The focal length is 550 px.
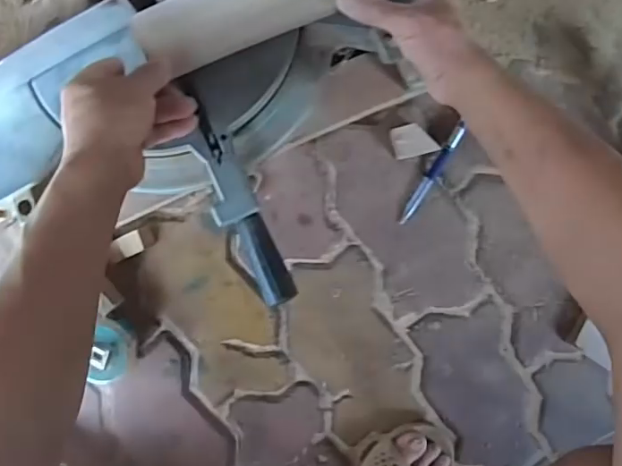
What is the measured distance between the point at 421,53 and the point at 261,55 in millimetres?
143

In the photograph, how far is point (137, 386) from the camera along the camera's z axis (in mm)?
580

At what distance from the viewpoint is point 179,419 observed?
58.5 centimetres

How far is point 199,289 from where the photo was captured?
576mm

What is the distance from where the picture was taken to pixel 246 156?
49.7 centimetres

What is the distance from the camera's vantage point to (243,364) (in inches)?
23.13

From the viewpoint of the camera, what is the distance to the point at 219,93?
1.540ft

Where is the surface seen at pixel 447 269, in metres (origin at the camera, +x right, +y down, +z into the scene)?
(0.148, 0.037, 0.585)

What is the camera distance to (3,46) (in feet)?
1.926

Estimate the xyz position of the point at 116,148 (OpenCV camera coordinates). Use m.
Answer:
(-0.134, -0.061, 0.367)

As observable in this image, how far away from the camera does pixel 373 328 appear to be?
23.11 inches

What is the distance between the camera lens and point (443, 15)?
1.382 feet

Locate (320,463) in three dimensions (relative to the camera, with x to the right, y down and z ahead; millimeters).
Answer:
(16, 261, 592)
